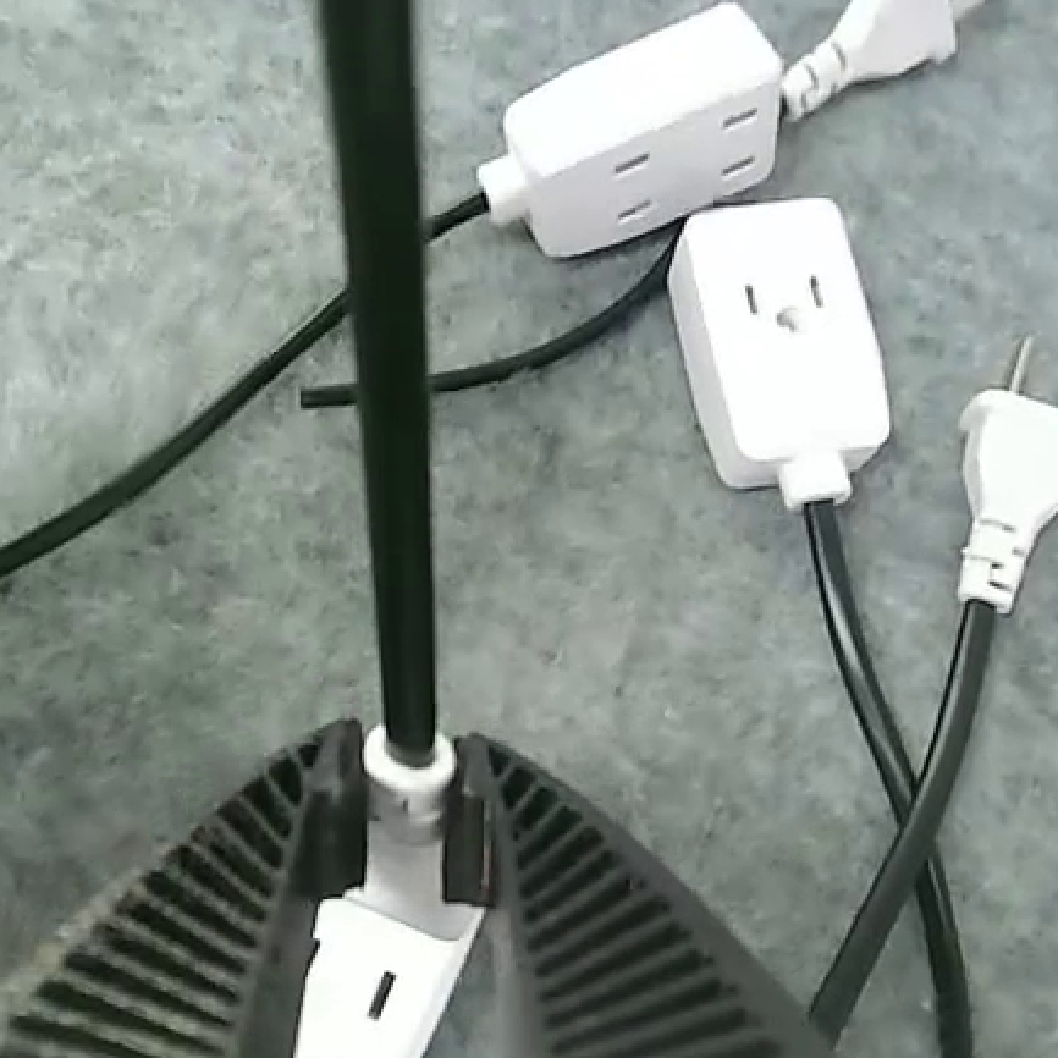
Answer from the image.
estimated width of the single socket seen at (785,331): 3.3 centimetres
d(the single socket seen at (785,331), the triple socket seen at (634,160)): 4.2 centimetres
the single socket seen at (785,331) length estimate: 5.7 centimetres
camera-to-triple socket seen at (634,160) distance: 20.4 centimetres
